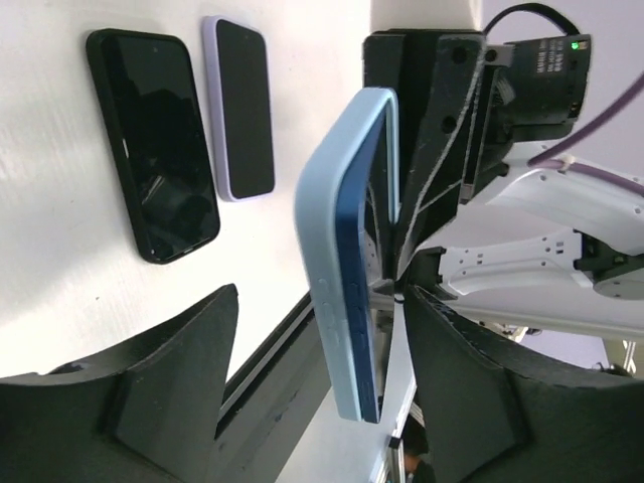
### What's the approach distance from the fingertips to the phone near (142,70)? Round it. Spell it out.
Six inches

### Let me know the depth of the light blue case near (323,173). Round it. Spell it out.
Four inches

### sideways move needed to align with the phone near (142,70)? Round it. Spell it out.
Left: five inches

